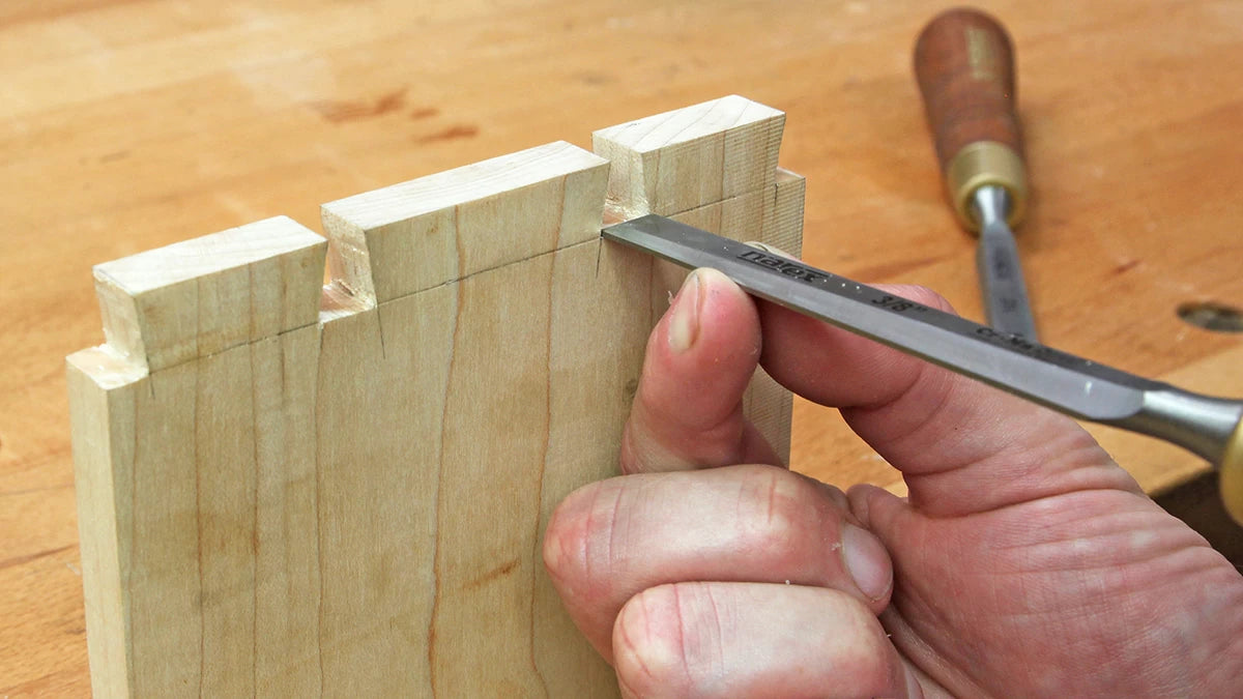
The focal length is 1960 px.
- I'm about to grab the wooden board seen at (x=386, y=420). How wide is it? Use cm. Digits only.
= 10.8
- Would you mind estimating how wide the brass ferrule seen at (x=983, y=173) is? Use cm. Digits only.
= 2.5
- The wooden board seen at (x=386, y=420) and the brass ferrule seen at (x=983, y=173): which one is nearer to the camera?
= wooden board
